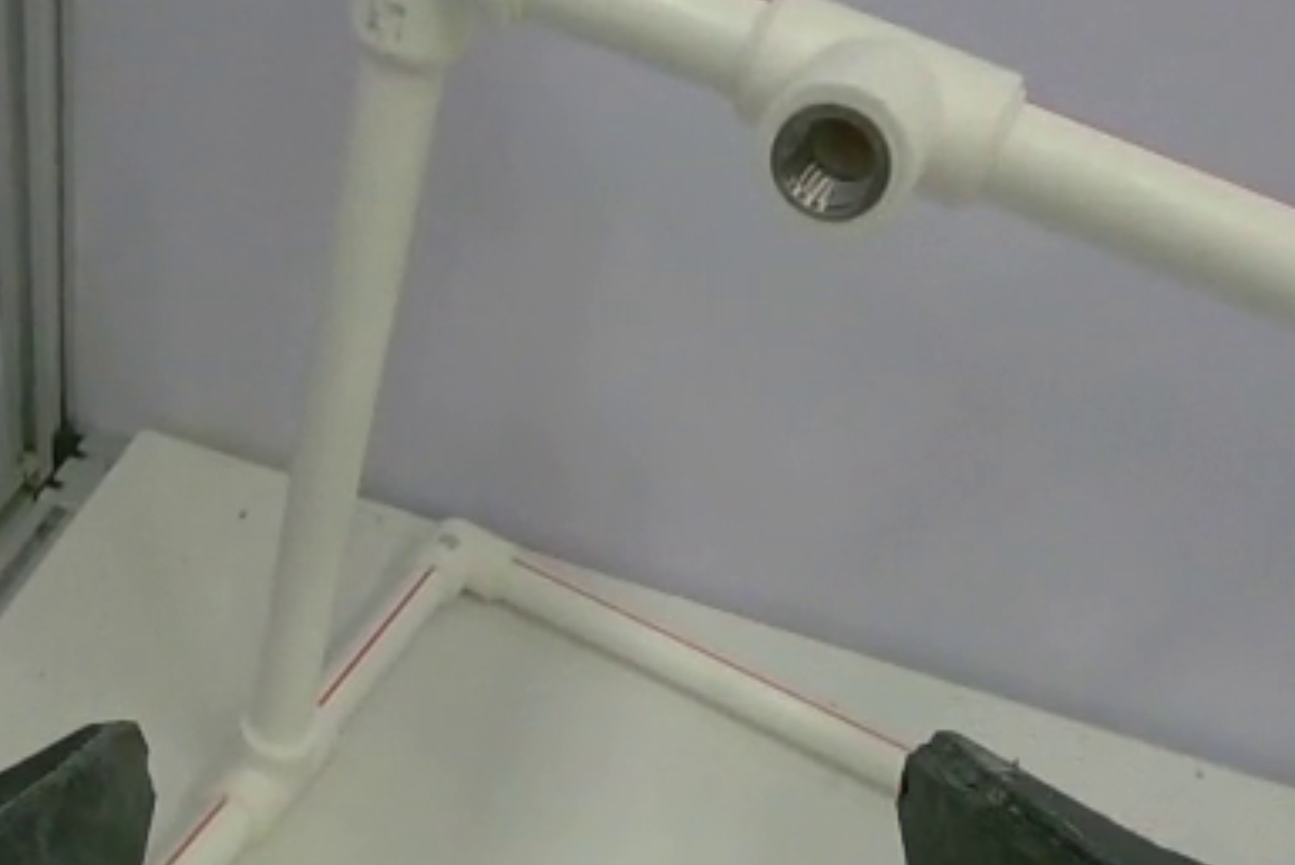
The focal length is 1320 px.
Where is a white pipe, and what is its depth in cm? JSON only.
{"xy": [1071, 176], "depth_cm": 30.5}
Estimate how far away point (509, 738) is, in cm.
66.0
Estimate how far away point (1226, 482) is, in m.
0.659
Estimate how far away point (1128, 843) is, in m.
0.108
